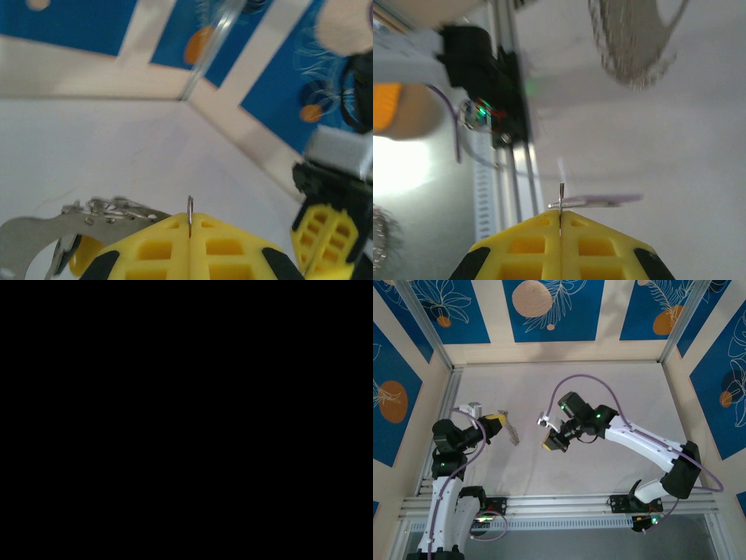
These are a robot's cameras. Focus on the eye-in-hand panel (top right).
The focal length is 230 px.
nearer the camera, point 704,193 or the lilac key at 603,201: Point 704,193
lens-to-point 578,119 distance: 0.361 m
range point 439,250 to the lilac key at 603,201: 0.295 m
